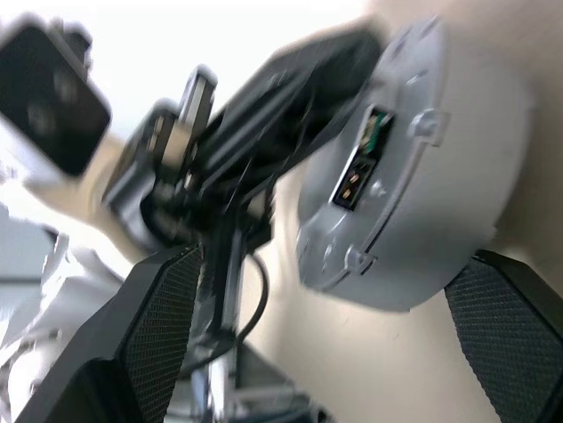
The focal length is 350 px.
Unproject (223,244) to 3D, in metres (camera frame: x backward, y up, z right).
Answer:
(-0.121, -0.011, -0.020)

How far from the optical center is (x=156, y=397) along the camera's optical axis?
6.6 cm

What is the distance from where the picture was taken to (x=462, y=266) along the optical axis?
0.08m

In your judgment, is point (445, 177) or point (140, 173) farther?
point (140, 173)

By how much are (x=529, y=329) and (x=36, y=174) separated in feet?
0.43

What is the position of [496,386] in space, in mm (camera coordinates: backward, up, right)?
(-72, -36, 44)

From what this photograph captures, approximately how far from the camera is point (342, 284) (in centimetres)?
8.5

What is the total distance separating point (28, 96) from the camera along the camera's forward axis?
0.310ft

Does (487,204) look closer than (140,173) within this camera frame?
Yes

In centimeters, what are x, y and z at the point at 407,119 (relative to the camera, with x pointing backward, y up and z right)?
(-7.7, 2.0, 2.8)

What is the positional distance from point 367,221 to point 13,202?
4.24 inches

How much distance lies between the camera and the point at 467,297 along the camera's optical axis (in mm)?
81

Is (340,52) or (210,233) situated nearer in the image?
(340,52)

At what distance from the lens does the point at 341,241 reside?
8.4cm

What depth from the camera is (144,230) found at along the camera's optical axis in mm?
118

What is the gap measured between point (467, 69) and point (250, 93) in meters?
0.05

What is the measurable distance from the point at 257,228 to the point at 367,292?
2.33 inches

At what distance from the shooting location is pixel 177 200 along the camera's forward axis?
118 mm

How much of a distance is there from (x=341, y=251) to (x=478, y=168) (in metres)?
0.03

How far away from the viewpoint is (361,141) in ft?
0.28

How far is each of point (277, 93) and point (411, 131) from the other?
3.6cm
